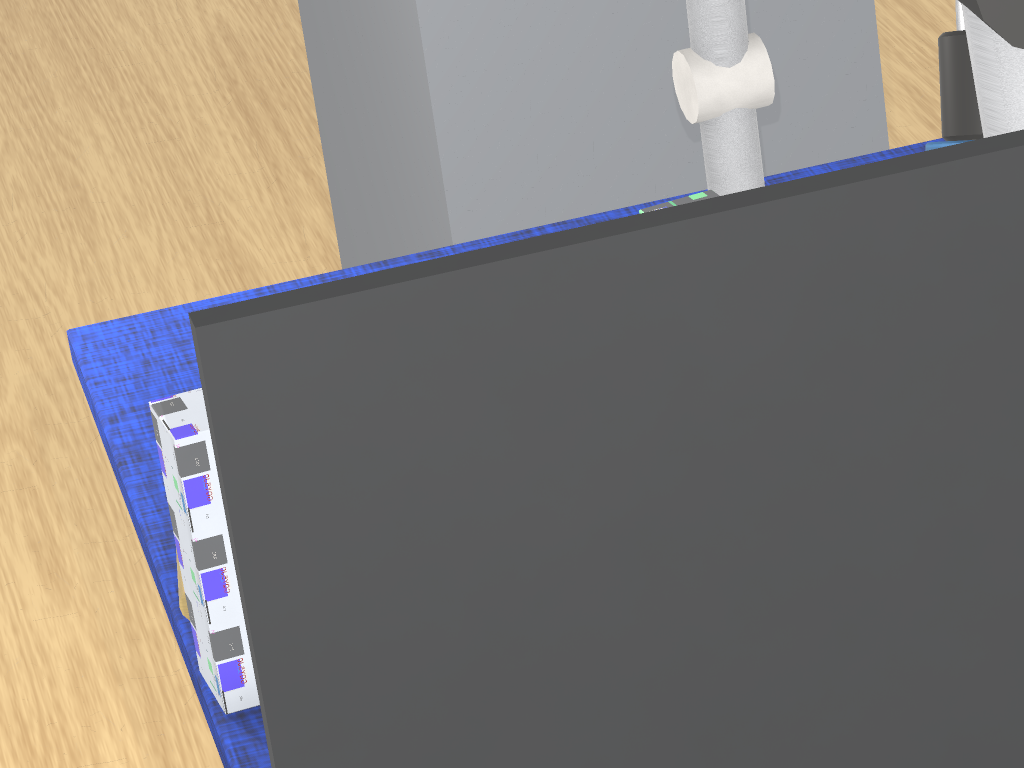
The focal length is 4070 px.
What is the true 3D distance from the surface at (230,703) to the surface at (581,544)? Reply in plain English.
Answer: Around 1.8 feet, point to point.
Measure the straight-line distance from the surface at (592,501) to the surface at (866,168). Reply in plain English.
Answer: Approximately 0.7 feet.
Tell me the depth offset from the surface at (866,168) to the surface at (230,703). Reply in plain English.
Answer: It's 1.7 feet deeper.
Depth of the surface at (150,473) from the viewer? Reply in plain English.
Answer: The surface at (150,473) sits about 9.4 feet away.
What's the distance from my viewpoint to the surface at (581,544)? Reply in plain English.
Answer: Somewhere near 6.7 feet.
